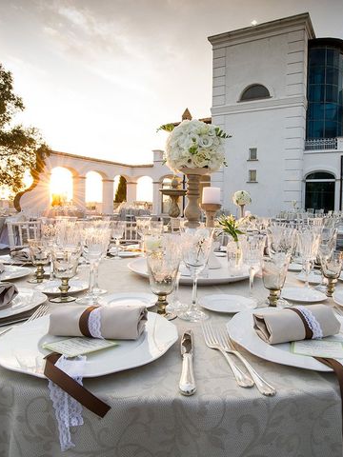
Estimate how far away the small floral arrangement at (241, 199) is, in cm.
570.7
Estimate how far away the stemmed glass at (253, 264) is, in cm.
136.0
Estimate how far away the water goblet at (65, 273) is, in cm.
126.4
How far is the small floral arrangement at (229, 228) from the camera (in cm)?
177.5
